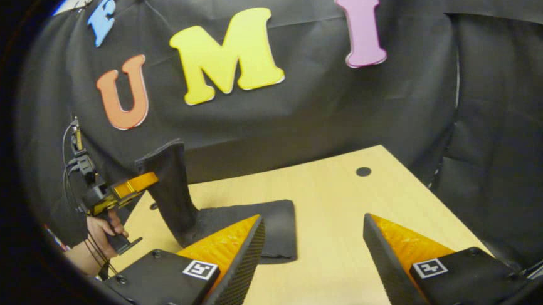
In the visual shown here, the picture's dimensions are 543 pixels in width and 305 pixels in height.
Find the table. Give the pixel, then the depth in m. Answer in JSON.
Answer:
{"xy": [337, 282], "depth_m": 0.325}

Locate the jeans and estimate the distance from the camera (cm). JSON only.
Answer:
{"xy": [281, 228], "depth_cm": 50.0}

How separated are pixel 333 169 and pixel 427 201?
356 mm

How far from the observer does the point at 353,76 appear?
593 millimetres

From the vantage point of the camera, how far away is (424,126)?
0.663 meters

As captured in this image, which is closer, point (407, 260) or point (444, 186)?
point (407, 260)

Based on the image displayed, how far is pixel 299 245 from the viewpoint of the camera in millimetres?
452

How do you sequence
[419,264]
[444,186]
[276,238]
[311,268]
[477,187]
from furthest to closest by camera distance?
[444,186], [477,187], [276,238], [311,268], [419,264]

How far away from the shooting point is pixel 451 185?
28.73 inches

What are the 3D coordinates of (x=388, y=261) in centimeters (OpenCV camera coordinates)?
(5.7, 6.8, 7.9)

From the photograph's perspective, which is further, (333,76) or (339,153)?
(339,153)

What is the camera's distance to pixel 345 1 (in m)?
0.446

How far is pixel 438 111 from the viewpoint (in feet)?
2.018

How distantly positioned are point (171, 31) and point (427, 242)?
0.817m

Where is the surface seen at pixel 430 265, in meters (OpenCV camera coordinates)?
(0.066, 0.061, 0.055)

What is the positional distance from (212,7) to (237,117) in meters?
0.450

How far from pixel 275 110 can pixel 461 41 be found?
84.8 centimetres

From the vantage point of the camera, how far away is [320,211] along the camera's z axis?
0.535 m

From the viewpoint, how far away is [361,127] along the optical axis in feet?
2.345
